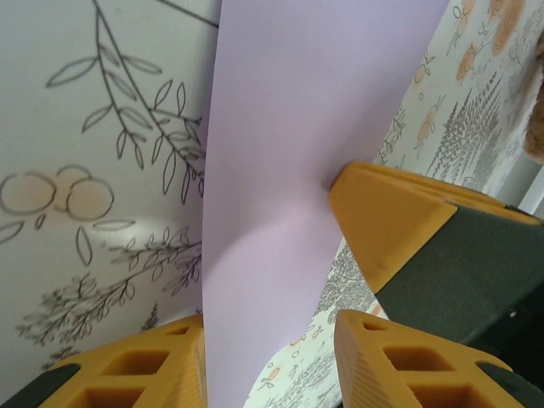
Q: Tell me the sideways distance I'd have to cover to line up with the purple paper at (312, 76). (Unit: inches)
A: Just about 0.4 inches to the right.
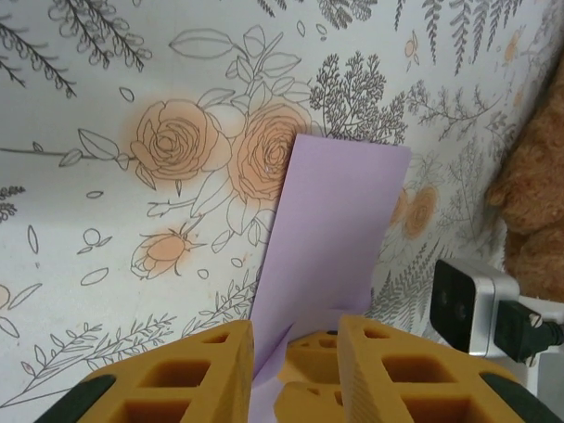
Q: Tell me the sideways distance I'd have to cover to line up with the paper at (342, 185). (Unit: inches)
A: Just about 0.9 inches to the right.
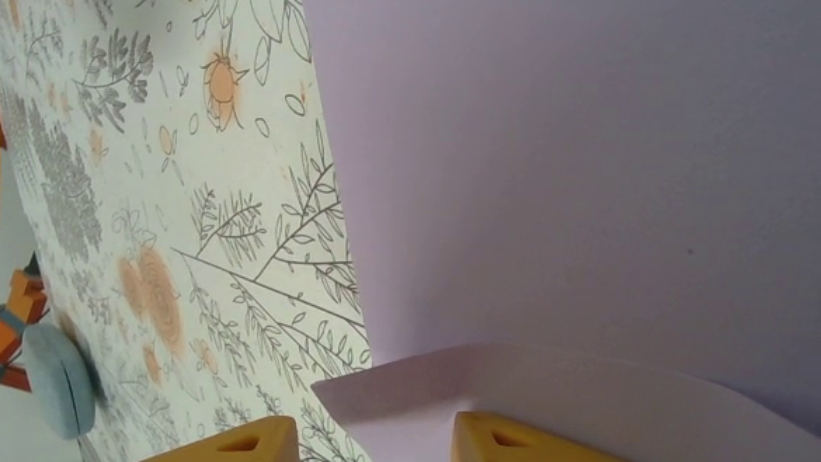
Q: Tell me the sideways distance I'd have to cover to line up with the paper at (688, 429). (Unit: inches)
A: Just about 1.4 inches to the right.
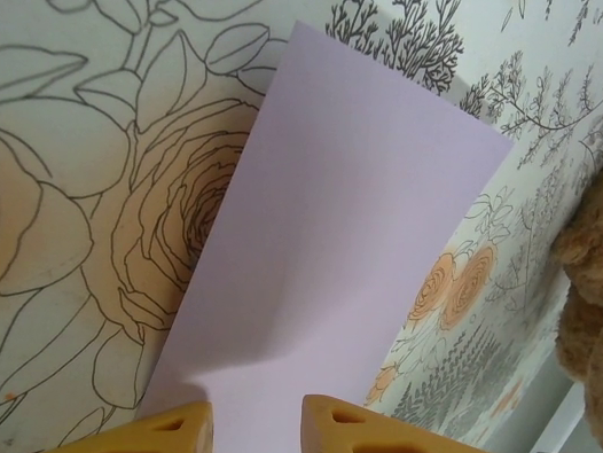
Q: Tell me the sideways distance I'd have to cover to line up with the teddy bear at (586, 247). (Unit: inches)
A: Just about 7.1 inches to the right.
